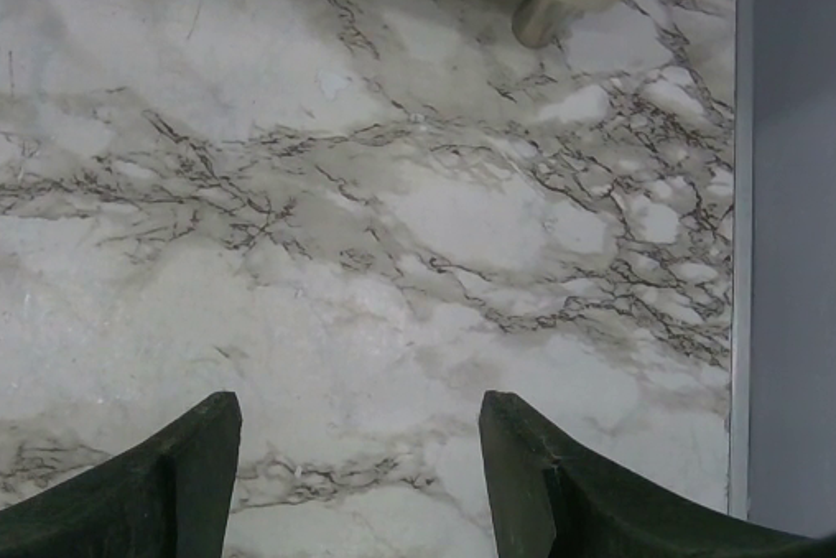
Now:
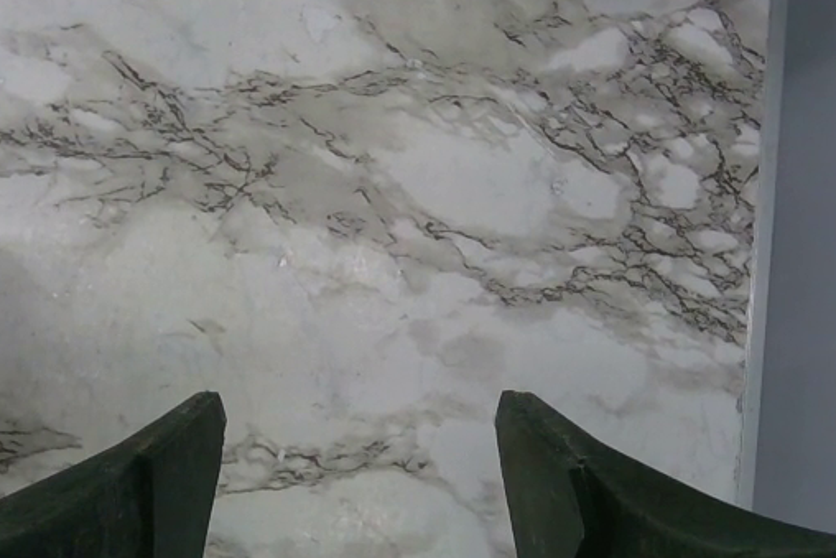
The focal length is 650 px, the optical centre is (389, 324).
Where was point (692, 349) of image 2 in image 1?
[679, 373]
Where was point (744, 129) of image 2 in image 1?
[718, 171]
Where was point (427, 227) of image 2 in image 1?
[430, 262]
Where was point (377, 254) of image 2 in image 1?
[385, 286]
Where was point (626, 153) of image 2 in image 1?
[610, 194]
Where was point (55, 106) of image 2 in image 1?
[99, 157]
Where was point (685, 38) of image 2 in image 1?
[660, 92]
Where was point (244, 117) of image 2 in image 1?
[265, 166]
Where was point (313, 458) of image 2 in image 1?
[328, 474]
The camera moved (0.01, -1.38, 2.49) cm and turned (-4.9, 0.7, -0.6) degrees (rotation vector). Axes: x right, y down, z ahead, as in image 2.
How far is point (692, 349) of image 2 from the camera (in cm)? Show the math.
In image 1: (679, 373)
Lens distortion: small
Without the rotation = (679, 373) rotated by (4.9, -0.7, 0.6) degrees = (668, 320)
Disparity in y = 320 − 349 = -29 px
Pixels from centre = 320 − 324 = -4 px
Depth = (focal length × move down − pixels from centre × move ahead) / disparity = (650 × (-1.38) − (-4) × 2.49) / (-29) = (-897 − (-9.96)) / (-29) = -887.04 / (-29) = 30.6 cm
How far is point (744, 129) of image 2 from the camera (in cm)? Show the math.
In image 1: (718, 171)
Lens distortion: small
Without the rotation = (718, 171) rotated by (4.9, -0.7, 0.6) degrees = (718, 116)
Disparity in x = 718 − 744 = -26 px
Pixels from centre = 718 − 389 = 329 px
Depth = (focal length × move right − pixels from centre × move ahead) / disparity = (650 × 0.01 − 329 × 2.49) / (-26) = (6.5 − 819.21) / (-26) = -812.71 / (-26) = 31.3 cm
